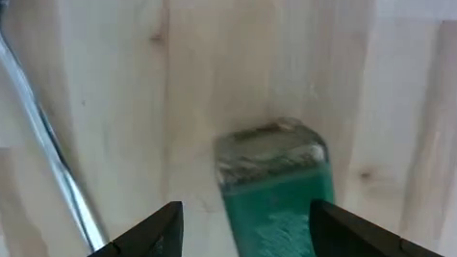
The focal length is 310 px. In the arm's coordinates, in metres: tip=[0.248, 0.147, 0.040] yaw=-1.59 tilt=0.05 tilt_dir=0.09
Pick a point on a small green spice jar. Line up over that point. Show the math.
Small green spice jar: at (282, 224)
Spot straight below the gripper: (251, 205)
Offset right in the image ≈ 0.012 m
Offset up in the image ≈ -0.009 m
Image right, in the arm's axes = (cos(yaw), sin(yaw)) = (cos(-1.59), sin(-1.59)) = (-0.019, -1.000)
Image up, in the arm's axes = (-sin(yaw), cos(yaw)) = (1.000, -0.019)
Move = offset right × image right + offset up × image up = 0.012 × (-0.019, -1.000) + (-0.009) × (1.000, -0.019) = (-0.009, -0.012) m
New position = tip + move = (0.248, 0.147) + (-0.009, -0.012) = (0.239, 0.135) m
Length of the move = √((-0.009)² + (-0.012)²) = 0.015 m
Lined up before the move (within 0.02 m)? 0.015 < 0.02, so yes
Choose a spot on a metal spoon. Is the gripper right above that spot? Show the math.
Metal spoon: at (53, 158)
Spot straight below the gripper: (251, 205)
Offset right in the image ≈ -0.094 m
Offset up in the image ≈ 0.007 m
Image right, in the arm's axes = (cos(yaw), sin(yaw)) = (cos(-1.59), sin(-1.59)) = (-0.019, -1.000)
Image up, in the arm's axes = (-sin(yaw), cos(yaw)) = (1.000, -0.019)
Move = offset right × image right + offset up × image up = -0.094 × (-0.019, -1.000) + 0.007 × (1.000, -0.019) = (0.009, 0.094) m
New position = tip + move = (0.248, 0.147) + (0.009, 0.094) = (0.257, 0.241) m
Length of the move = √(0.009² + 0.094²) = 0.094 m
Lined up (within 0.02 m)? 0.094 ≥ 0.02, so no
